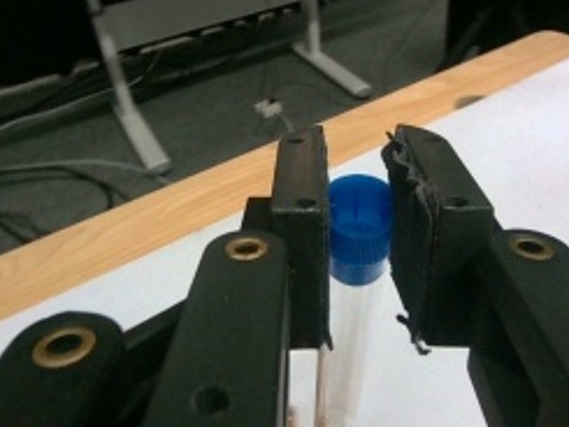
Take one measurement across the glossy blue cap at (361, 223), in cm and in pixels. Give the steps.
Physical span ≈ 2.1 cm
Opposite edges: (361, 175), (361, 284)
Span in pixels = 284 - 175 = 109 px
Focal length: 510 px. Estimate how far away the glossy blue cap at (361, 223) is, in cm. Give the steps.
Depth = focal length × physical span / span in pixels = 510 × 2.1 / 109 = 9.8 cm
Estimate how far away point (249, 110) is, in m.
1.740
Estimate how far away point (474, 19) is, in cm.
157.2
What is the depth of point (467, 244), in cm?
7.4
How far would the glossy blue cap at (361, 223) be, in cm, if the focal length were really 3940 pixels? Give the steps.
Depth = focal length × physical span / span in pixels = 3940 × 2.1 / 109 = 75.9 cm
